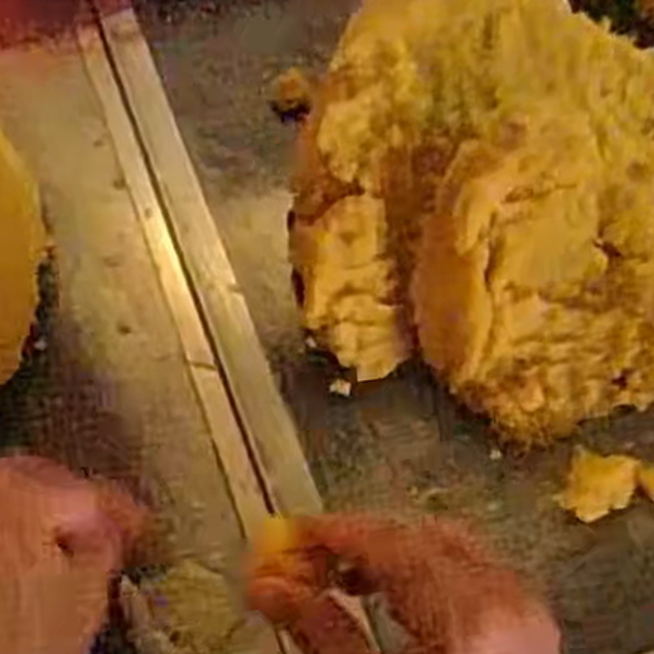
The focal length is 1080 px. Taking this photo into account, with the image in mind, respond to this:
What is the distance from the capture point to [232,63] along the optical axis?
2.237 feet

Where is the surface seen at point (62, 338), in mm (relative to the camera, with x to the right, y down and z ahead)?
(-131, 6, 551)

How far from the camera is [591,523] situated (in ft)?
1.599

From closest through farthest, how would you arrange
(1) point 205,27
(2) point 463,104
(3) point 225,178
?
(2) point 463,104, (3) point 225,178, (1) point 205,27

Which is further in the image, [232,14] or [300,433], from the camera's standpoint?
[232,14]

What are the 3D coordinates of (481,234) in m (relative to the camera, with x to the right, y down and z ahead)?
(0.073, -0.044, 0.507)

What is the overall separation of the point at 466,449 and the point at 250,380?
11.2 centimetres

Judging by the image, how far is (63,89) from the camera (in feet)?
2.154

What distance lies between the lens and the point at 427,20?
53.9cm

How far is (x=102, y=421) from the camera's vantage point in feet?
1.722

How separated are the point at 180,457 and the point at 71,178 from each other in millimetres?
189

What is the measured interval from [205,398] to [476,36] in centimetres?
22.5

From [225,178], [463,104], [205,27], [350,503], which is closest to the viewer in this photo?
[350,503]

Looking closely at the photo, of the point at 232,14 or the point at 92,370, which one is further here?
the point at 232,14

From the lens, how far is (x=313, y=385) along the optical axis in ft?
1.757

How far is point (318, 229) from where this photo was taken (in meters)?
0.531

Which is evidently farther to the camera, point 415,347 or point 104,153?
point 104,153

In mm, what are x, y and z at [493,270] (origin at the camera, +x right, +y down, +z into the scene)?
(79, -27, 509)

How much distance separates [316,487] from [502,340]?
11.3 centimetres

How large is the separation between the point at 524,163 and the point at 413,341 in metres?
0.103

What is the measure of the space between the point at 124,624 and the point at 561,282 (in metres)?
0.263

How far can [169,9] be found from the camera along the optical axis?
69.8 cm

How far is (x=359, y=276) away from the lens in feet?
1.756
